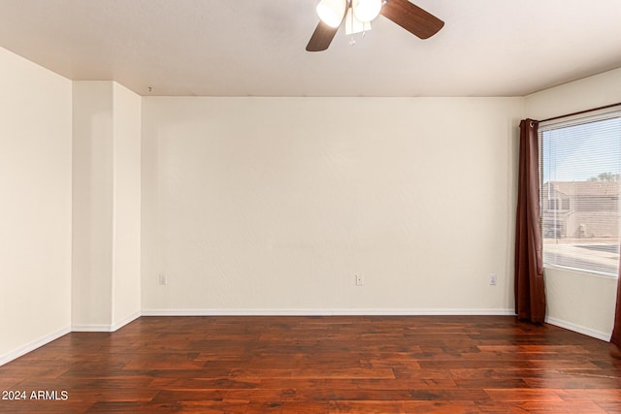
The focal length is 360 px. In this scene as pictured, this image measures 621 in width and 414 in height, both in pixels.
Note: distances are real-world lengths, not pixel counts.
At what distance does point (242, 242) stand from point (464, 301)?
8.41 feet

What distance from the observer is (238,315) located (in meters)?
4.00

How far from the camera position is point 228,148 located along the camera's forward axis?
4.04 metres

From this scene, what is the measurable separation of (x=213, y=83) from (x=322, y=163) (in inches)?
54.9

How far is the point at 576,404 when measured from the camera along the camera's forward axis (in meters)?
2.23

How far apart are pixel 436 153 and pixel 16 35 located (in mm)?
3833

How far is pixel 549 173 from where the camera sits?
3.76 m

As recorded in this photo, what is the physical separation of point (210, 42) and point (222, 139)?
1.47 metres

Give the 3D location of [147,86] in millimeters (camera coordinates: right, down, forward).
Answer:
(-1651, -1223, 3672)

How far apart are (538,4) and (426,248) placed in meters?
2.52

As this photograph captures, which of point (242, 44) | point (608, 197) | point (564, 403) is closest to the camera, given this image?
point (564, 403)

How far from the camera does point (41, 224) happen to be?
3148 mm

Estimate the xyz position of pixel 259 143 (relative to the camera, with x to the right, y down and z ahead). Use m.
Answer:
(-0.57, -0.70, 4.04)

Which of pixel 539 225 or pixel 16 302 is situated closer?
pixel 16 302

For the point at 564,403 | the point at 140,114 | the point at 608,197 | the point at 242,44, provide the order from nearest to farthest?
the point at 564,403
the point at 242,44
the point at 608,197
the point at 140,114

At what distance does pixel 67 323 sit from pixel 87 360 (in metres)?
0.84

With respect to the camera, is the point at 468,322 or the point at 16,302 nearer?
the point at 16,302

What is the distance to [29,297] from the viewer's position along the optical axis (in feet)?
9.91

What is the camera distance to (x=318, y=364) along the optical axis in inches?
109

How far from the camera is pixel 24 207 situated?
2975mm

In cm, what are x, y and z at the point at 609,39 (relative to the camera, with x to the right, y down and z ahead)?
(216, -121, 261)

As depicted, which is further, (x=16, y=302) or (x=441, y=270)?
(x=441, y=270)

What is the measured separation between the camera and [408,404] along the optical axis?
221cm
